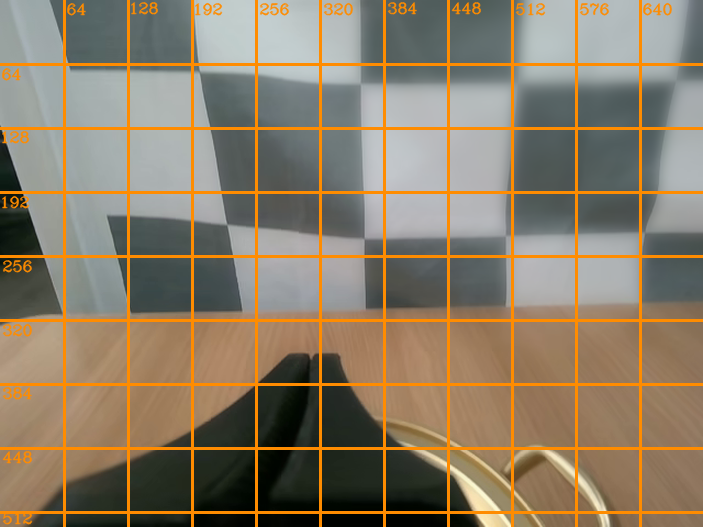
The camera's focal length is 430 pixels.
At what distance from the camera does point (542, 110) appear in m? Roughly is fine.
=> 0.43
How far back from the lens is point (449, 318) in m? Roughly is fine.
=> 0.45
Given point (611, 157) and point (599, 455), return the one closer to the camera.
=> point (599, 455)
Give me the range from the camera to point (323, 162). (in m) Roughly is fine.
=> 0.44
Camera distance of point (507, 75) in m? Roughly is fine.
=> 0.42
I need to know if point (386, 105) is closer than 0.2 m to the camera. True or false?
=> False.
